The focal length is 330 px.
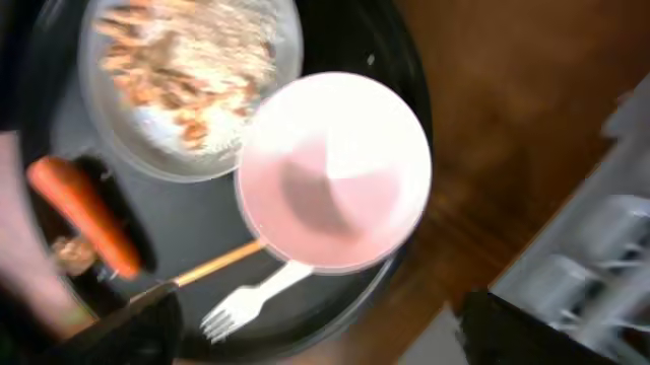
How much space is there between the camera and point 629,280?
0.477 feet

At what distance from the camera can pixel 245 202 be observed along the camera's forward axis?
212mm

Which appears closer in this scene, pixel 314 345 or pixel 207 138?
pixel 314 345

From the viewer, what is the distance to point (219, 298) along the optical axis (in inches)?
11.07

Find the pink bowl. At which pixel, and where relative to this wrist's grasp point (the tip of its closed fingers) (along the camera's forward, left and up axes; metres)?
[335, 172], offset (0.149, -0.010, 0.042)

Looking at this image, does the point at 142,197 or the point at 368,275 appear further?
the point at 142,197

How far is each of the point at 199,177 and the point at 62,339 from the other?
0.244 m

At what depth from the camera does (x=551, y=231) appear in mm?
182

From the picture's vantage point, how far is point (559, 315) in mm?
166

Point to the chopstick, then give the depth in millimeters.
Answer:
[213,267], 280 millimeters

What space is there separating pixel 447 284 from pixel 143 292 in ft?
0.865

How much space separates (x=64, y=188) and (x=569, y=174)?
15.26 inches

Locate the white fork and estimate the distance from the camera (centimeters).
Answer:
(250, 303), 26.9 centimeters

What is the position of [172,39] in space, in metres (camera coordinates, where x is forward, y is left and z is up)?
(0.250, 0.114, 0.109)

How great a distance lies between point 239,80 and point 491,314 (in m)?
0.226

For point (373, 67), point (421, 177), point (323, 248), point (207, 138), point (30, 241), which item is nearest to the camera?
point (421, 177)

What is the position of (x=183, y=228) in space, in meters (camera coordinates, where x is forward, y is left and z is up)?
(0.285, 0.120, -0.040)

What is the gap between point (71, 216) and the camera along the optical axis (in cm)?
28.1

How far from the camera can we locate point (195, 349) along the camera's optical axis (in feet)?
0.946

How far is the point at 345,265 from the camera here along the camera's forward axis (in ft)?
0.630
